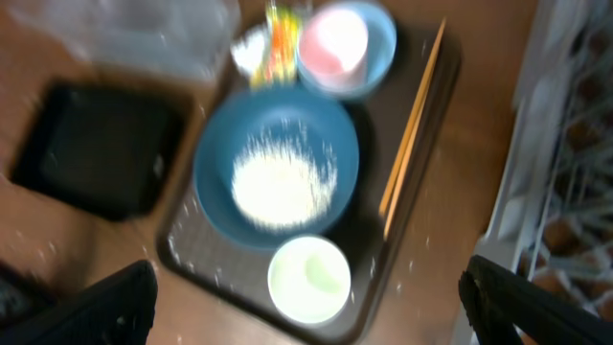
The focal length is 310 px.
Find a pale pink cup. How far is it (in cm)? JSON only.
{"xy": [332, 44], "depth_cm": 33.7}
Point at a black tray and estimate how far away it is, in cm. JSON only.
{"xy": [222, 266], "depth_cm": 40.0}
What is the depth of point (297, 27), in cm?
38.9
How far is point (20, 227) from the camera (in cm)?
51.2
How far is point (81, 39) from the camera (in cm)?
51.4
